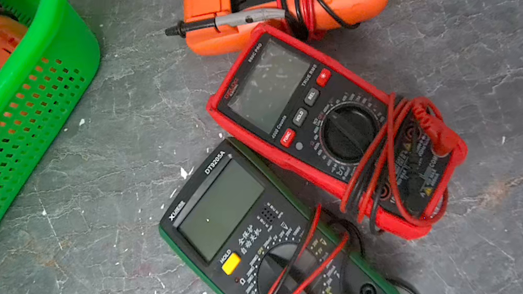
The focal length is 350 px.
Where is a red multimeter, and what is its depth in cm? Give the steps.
Location: (359, 139)
Edge pixels: (237, 59), (447, 193)
Size in the image = sqrt((447 - 237)^2 + (193 - 59)^2) = 249 px
Actual size ≈ 16.6 cm
Depth = focal length * actual size / size in the image = 350 * 16.6 / 249 = 23.3 cm
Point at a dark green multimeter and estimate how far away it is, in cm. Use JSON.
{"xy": [234, 224], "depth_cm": 24.8}
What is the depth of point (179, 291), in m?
0.270
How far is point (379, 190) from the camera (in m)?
0.211
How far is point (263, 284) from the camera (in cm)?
23.2
